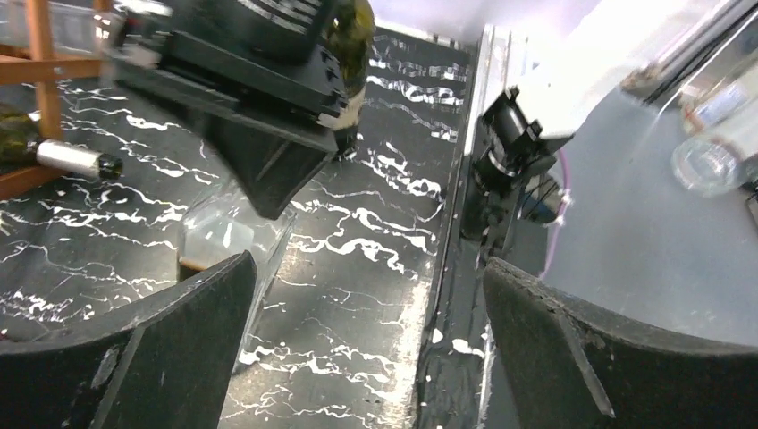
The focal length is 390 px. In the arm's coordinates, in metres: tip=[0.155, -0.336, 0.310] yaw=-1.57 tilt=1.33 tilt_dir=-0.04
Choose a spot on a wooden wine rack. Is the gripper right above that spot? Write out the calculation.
Wooden wine rack: at (35, 66)
Going straight down, the gripper lands at: (329, 353)
Offset right in the picture: about -0.307 m
Offset up in the picture: about 0.249 m
Picture right, in the arm's axes = (cos(yaw), sin(yaw)) = (cos(-1.57), sin(-1.57)) = (0.001, -1.000)
Picture up, in the arm's axes = (-sin(yaw), cos(yaw)) = (1.000, 0.001)
Move = offset right * picture right + offset up * picture up = -0.307 * (0.001, -1.000) + 0.249 * (1.000, 0.001) = (0.249, 0.307) m
Target = tip + move = (0.155, -0.336) + (0.249, 0.307) = (0.404, -0.029) m
Distance to move = sqrt(0.249^2 + 0.307^2) = 0.395 m
Lined up (within 0.02 m)? 0.395 >= 0.02, so no
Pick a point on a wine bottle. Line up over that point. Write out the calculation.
Wine bottle: at (351, 30)
Going straight down, the gripper lands at: (329, 353)
Offset right in the picture: about -0.002 m
Offset up in the picture: about 0.253 m
Picture right, in the arm's axes = (cos(yaw), sin(yaw)) = (cos(-1.57), sin(-1.57)) = (0.001, -1.000)
Picture up, in the arm's axes = (-sin(yaw), cos(yaw)) = (1.000, 0.001)
Move = offset right * picture right + offset up * picture up = -0.002 * (0.001, -1.000) + 0.253 * (1.000, 0.001) = (0.253, 0.002) m
Target = tip + move = (0.155, -0.336) + (0.253, 0.002) = (0.408, -0.334) m
Distance to move = sqrt(0.253^2 + 0.002^2) = 0.253 m
Lined up to begin with (within 0.02 m)? 0.253 >= 0.02, so no
